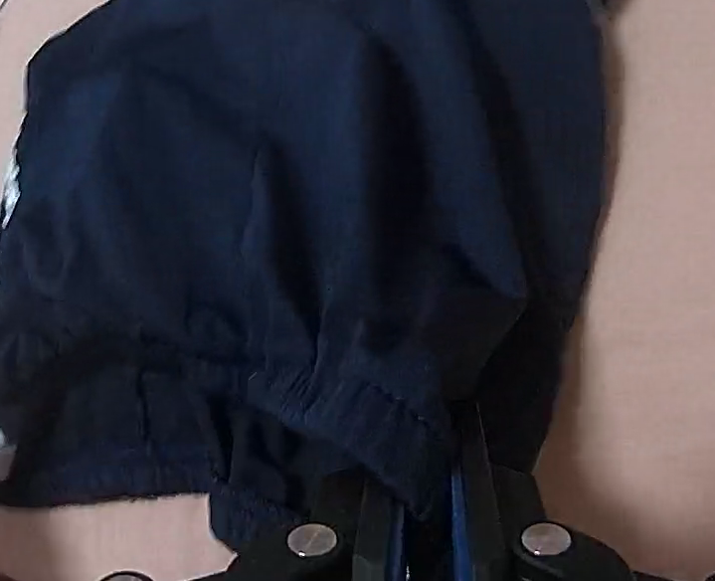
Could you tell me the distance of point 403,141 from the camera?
151 mm

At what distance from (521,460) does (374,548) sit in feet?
0.280

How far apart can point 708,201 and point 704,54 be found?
0.054m

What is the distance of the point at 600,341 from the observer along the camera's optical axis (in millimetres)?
160

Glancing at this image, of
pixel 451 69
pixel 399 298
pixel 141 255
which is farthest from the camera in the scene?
pixel 141 255

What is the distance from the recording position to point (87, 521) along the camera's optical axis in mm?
222

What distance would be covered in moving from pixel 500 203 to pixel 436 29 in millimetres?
54

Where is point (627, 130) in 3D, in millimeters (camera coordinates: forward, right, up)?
(172, 83, 49)

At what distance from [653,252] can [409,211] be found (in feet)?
0.239

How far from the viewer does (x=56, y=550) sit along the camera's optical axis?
0.227 meters

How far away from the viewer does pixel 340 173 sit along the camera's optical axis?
148 millimetres

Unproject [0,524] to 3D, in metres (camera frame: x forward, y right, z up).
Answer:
(0.248, -0.177, -0.114)

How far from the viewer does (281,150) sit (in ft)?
0.541

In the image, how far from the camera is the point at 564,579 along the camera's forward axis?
0.218 feet

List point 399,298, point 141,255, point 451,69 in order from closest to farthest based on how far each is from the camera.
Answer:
point 399,298, point 451,69, point 141,255

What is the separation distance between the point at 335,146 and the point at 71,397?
5.45 inches

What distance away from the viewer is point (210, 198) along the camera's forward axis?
0.172 meters

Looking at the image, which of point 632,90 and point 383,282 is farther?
point 632,90

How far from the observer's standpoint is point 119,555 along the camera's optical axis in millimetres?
211

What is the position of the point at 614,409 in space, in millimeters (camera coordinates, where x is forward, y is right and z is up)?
(153, 68, -33)

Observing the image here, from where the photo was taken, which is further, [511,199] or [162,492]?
[162,492]

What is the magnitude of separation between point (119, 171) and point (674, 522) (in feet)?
0.638

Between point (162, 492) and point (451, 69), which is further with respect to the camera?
point (162, 492)
